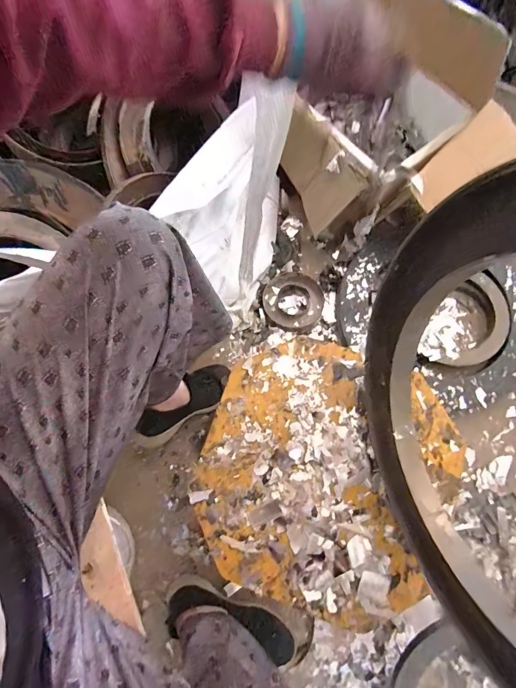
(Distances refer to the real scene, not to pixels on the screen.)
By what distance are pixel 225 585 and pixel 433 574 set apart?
1.361 ft

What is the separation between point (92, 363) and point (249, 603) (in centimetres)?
58.9

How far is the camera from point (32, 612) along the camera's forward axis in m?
0.30

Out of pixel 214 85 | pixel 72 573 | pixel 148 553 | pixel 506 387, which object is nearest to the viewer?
pixel 214 85

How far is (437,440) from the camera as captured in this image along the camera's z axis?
0.51 metres

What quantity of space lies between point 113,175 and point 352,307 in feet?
1.83

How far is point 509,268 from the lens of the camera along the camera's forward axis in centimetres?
83.8

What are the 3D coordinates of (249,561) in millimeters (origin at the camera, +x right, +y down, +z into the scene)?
(-11, 298, 479)

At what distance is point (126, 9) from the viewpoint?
0.729 ft

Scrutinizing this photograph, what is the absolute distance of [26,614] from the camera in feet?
0.99

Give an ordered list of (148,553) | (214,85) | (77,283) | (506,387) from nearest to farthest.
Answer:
(214,85), (77,283), (148,553), (506,387)

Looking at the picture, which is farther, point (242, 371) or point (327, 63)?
point (242, 371)

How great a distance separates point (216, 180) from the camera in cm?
56.0

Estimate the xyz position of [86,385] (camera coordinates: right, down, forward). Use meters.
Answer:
(-0.180, 0.043, 0.366)

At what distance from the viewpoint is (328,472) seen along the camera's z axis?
0.50m

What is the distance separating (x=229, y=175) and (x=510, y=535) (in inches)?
34.53

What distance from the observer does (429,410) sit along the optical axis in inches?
20.81

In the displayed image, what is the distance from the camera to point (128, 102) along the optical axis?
1.879ft

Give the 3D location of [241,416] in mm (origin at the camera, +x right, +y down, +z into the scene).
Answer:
(-25, 111, 532)

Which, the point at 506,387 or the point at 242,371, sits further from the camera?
the point at 506,387

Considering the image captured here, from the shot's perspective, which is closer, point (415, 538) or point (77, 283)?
point (77, 283)

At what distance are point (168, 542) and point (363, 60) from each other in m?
0.82

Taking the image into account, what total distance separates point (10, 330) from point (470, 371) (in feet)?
2.78
